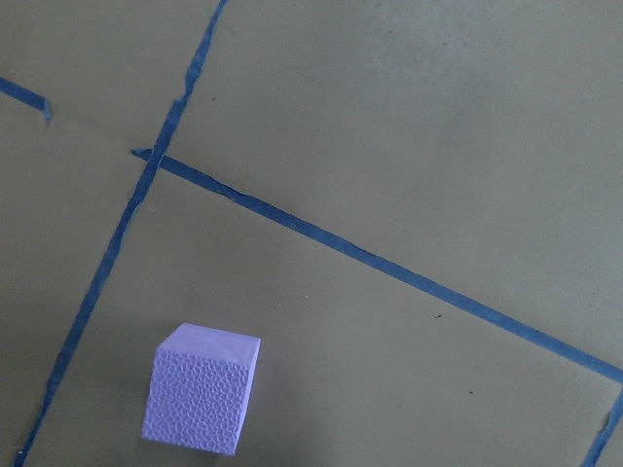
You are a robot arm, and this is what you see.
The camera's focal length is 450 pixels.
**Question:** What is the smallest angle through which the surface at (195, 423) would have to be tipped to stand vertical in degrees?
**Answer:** 89

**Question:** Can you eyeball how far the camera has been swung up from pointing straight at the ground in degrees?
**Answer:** 4

